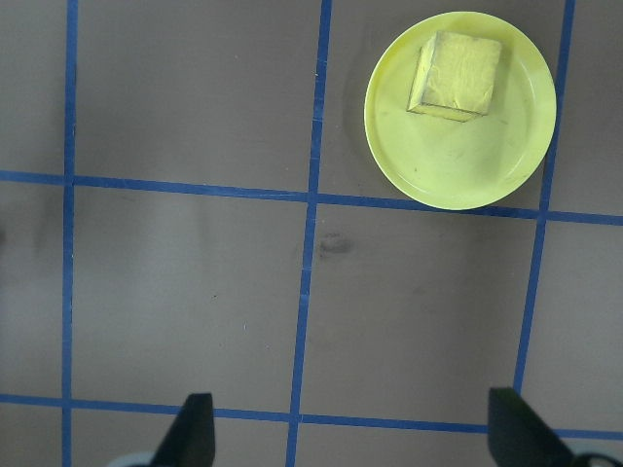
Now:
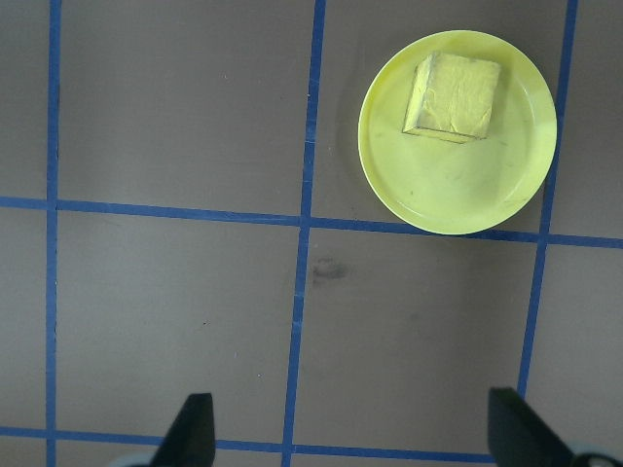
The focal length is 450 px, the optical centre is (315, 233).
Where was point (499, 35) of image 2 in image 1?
[501, 16]
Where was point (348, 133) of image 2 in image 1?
[354, 112]
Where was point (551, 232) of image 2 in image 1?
[550, 208]
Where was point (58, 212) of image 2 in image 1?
[75, 187]
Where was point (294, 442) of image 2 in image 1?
[301, 411]
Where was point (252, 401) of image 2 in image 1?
[261, 371]
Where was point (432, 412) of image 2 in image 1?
[434, 383]
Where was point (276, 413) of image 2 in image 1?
[284, 384]
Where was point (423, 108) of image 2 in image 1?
[428, 85]
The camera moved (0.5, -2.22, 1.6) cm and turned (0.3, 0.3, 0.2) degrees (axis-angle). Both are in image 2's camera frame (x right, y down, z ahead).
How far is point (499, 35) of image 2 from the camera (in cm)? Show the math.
Same point in image 1: (501, 16)
Lens distortion: small
With the camera's turn undone = (501, 16) rotated by (-0.3, -0.3, -0.2) degrees = (497, 19)
Shift in y = 19 − 35 = -16 px
Pixels from centre = 19 − 233 = -214 px
Depth = (focal length × move down − pixels from centre × move ahead) / shift = (450 × (-2.22) − (-214) × 1.6) / (-16) = (-999 − (-342.4)) / (-16) = -656.6 / (-16) = 41.0 cm
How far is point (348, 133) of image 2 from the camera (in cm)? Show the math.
Same point in image 1: (354, 112)
Lens distortion: small
With the camera's turn undone = (354, 112) rotated by (-0.3, -0.3, -0.2) degrees = (351, 114)
Shift in y = 114 − 133 = -19 px
Pixels from centre = 114 − 233 = -119 px
Depth = (focal length × move down − pixels from centre × move ahead) / shift = (450 × (-2.22) − (-119) × 1.6) / (-19) = (-999 − (-190.4)) / (-19) = -808.6 / (-19) = 42.6 cm
